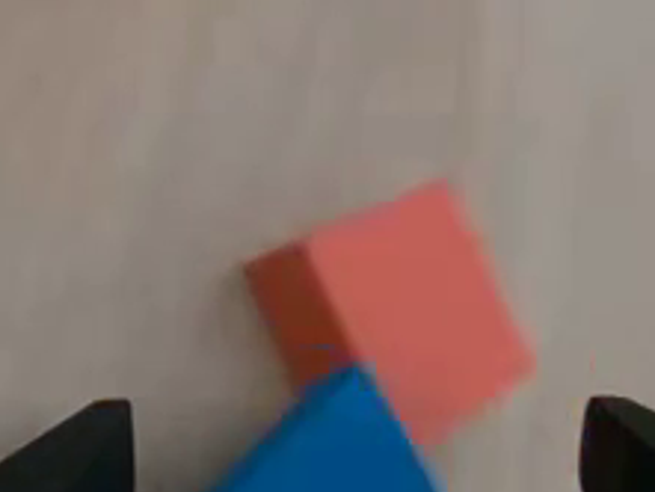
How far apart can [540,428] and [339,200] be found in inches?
1.96

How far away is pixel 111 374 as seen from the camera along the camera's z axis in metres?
0.118

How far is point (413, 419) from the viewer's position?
0.123 meters

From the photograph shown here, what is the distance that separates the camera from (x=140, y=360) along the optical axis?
0.121 metres

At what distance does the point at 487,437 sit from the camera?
0.491ft

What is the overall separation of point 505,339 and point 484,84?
57 mm

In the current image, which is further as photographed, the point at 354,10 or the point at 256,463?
the point at 354,10

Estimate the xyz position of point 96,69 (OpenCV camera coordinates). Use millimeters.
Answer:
(-32, -24, 130)

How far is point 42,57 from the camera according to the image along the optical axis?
12.6 centimetres

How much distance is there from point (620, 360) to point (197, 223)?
8.4 centimetres

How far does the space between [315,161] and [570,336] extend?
0.056m

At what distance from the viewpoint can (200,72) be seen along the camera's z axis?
0.459 feet

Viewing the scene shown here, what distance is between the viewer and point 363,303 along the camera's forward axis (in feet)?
0.407

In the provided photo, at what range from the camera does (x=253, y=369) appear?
130 mm

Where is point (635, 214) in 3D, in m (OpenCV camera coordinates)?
(0.059, -0.006, 0.188)

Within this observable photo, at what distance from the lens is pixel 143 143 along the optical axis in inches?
5.15

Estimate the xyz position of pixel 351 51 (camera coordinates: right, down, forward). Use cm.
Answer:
(0.4, -3.2, 15.8)

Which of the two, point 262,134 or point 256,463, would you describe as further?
point 262,134

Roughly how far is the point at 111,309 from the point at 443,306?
4.4cm

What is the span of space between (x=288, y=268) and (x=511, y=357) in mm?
34
